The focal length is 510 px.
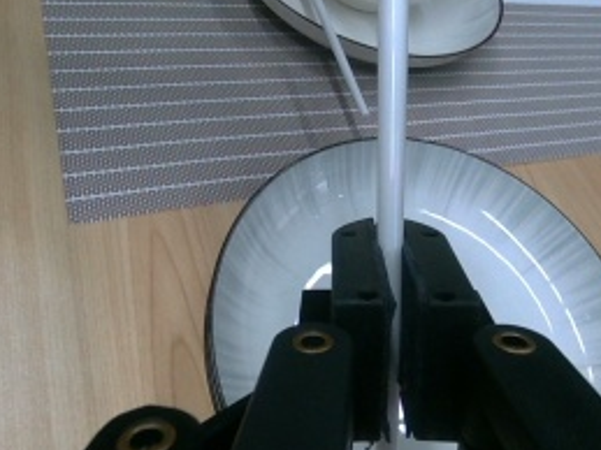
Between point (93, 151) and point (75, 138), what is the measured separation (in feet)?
0.037

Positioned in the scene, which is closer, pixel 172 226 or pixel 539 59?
pixel 172 226

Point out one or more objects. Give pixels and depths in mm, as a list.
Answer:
- white plate (539, 265): 231 mm
- white chopstick (390, 103): 91 mm

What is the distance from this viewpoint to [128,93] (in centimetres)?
25.9

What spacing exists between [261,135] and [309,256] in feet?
0.269

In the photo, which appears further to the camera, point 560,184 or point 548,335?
point 560,184

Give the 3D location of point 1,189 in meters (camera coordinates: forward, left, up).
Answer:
(0.218, 0.124, 0.015)

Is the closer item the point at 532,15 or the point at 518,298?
the point at 518,298

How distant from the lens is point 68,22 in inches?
10.86

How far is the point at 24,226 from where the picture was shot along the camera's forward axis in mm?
212

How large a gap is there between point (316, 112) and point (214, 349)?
0.532 ft

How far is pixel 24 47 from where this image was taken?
0.261 metres

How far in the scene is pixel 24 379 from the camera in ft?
0.596

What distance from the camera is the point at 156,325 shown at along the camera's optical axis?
0.201 metres

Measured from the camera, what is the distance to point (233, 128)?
26.3cm

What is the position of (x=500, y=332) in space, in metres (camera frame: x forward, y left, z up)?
(0.070, -0.029, -0.015)

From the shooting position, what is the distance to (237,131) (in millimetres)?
262

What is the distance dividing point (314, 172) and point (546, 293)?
0.121 m
